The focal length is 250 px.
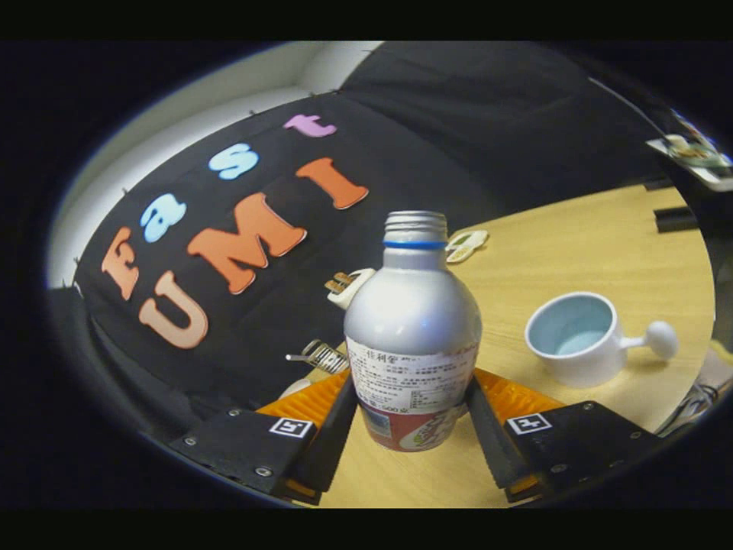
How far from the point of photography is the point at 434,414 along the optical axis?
97 millimetres

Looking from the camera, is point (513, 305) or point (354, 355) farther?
point (513, 305)

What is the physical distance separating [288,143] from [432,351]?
2.594ft

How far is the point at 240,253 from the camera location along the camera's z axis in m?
0.637

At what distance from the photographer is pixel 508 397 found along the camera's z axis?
84mm

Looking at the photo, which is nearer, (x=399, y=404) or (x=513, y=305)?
(x=399, y=404)

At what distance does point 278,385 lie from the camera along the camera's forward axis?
0.679 m

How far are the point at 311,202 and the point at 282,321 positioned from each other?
393mm

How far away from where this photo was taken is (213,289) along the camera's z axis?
0.620 metres

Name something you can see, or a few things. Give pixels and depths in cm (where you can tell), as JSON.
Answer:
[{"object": "wooden table", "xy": [594, 229]}, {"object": "white cup", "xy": [579, 340]}, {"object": "silver bottle", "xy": [412, 321], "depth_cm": 8.7}]

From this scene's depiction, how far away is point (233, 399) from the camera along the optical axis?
63.3 cm

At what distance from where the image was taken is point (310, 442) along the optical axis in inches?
2.61

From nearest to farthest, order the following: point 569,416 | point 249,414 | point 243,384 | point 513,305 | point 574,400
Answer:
point 569,416, point 249,414, point 574,400, point 513,305, point 243,384

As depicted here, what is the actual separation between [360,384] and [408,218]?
0.087 meters

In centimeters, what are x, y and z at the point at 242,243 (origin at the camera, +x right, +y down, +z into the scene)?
(-35.0, -10.3, 63.6)

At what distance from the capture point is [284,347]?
683mm

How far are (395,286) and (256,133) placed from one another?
0.823m

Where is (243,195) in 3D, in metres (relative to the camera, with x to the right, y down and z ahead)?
(-0.359, -0.262, 0.625)
